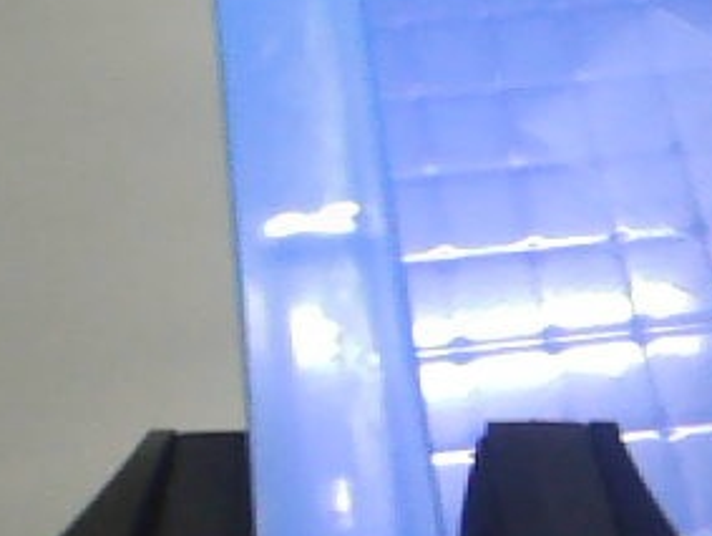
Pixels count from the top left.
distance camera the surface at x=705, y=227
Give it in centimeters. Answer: Maybe 28.7 centimeters.
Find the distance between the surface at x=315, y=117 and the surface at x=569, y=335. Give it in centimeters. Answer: It's about 15.8 centimeters.
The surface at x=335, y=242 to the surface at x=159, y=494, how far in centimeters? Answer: Approximately 3.2 centimeters.
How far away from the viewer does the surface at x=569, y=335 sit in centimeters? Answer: It's roughly 27.3 centimeters from the lens.
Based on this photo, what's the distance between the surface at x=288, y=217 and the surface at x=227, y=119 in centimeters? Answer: Just about 1.3 centimeters.
